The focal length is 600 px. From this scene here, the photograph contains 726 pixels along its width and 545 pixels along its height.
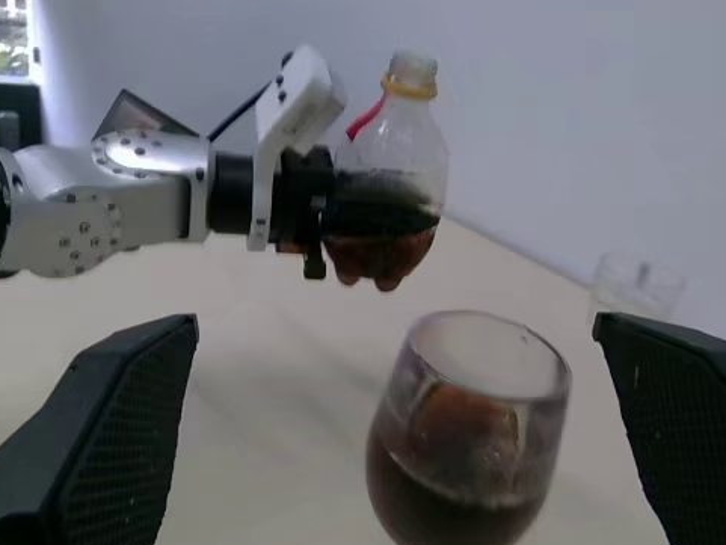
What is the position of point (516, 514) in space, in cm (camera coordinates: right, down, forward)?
(5.0, 8.0, 19.6)

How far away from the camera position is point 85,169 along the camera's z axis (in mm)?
292

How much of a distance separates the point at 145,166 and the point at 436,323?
183mm

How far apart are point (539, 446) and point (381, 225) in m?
0.169

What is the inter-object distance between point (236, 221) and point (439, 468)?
0.662 feet

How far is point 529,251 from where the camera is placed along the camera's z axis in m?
0.821

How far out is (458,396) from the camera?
186 mm

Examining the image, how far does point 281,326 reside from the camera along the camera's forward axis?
53.3cm

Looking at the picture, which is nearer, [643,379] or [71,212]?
[643,379]

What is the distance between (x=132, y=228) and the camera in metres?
0.312

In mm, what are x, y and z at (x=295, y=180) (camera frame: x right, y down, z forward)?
(-39, -51, 332)

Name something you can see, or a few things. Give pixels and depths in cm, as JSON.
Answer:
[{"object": "bottle", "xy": [390, 169], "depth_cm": 32.4}]

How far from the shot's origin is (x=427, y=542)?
0.199 metres

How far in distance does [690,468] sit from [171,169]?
0.289 meters

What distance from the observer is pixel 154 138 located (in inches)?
12.92

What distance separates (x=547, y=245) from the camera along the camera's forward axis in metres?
0.800

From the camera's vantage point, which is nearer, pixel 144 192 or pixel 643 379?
pixel 643 379

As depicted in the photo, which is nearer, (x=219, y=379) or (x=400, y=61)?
(x=400, y=61)
